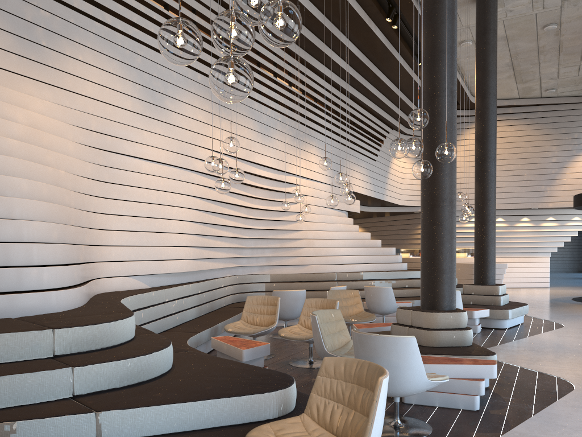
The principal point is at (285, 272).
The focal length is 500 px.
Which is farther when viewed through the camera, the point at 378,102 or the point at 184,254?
the point at 378,102

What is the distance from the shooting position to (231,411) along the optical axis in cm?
279

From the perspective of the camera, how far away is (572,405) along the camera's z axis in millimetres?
4335

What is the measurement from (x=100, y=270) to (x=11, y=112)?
5.92 ft

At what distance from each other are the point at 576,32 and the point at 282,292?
30.2 feet

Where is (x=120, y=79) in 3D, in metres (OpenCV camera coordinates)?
(-1.93, -2.26, 5.88)

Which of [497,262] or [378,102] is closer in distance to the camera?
[378,102]

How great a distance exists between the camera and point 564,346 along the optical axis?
6953mm

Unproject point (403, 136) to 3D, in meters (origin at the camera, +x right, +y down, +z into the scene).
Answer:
(3.92, -4.52, 16.63)

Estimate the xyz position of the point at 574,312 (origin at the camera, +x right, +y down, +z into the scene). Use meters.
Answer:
(6.25, 0.85, 10.81)

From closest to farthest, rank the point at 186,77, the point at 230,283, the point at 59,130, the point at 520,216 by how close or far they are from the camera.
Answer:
the point at 59,130, the point at 186,77, the point at 230,283, the point at 520,216

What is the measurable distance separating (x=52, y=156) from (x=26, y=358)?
2.59 metres

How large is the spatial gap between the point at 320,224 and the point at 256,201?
2046mm

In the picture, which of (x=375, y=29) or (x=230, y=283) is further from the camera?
(x=375, y=29)

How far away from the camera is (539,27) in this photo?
10.8 m

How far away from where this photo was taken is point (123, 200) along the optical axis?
6046 millimetres

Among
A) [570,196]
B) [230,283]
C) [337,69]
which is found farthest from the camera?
[570,196]

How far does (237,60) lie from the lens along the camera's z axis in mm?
1818

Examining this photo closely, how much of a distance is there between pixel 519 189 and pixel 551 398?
13452mm

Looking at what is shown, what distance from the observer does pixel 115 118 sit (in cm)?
581

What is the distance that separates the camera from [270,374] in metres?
3.26

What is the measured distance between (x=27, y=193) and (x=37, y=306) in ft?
3.65

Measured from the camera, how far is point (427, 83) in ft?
17.6
